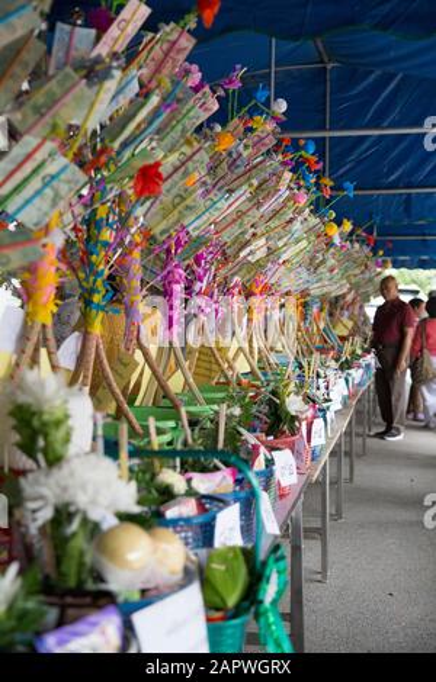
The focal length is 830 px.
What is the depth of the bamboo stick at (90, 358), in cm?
176.6
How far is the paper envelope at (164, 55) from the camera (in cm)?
162.2
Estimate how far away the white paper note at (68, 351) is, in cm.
186.2
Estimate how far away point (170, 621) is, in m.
0.938
